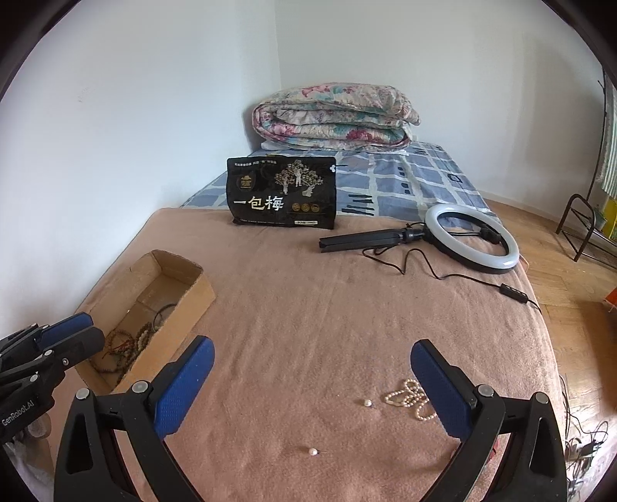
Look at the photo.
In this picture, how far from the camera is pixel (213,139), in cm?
77.9cm
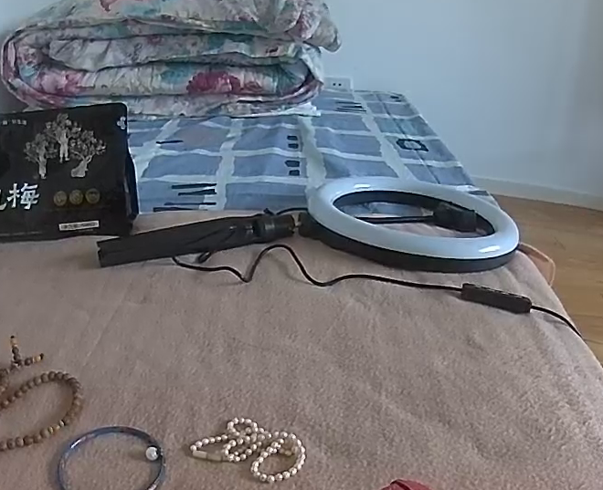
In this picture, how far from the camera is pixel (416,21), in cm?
158.9cm
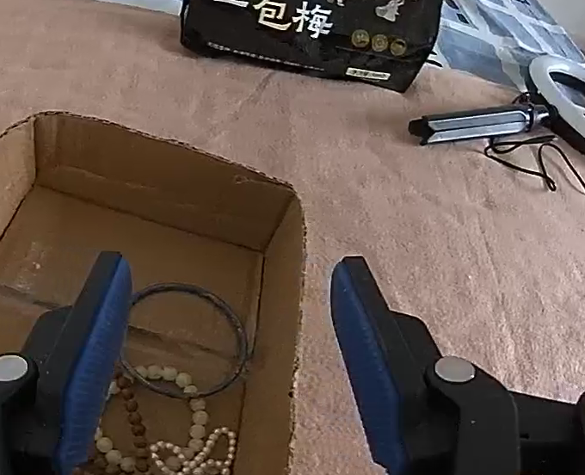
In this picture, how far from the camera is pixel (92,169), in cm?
29.9cm
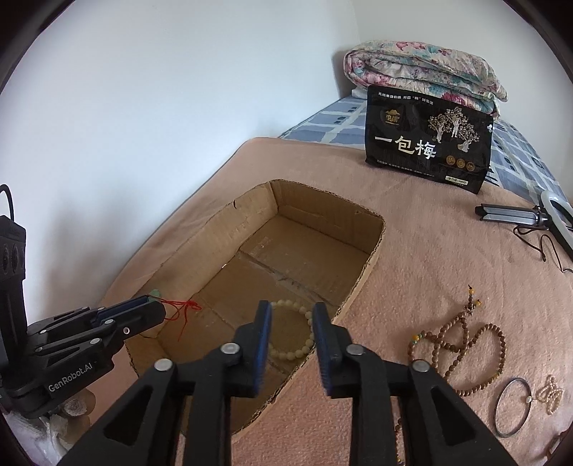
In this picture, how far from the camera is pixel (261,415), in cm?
11.1cm
